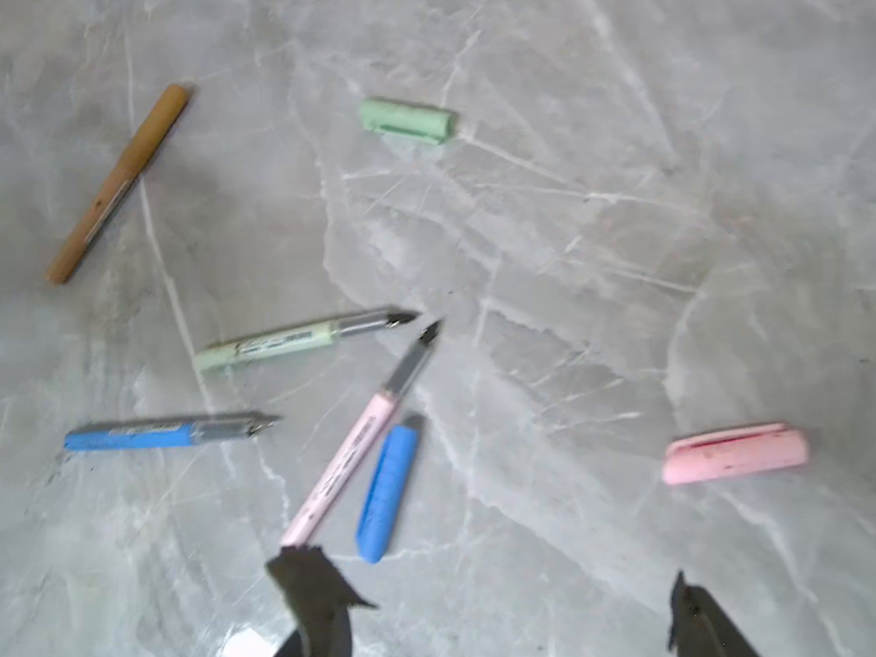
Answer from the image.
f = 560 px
Looking at the gripper, is the pink cap off to its left or its right? Answer: Confirmed: right.
What distance is the pink cap from the camera at? Answer: I'd say 9.2 inches.
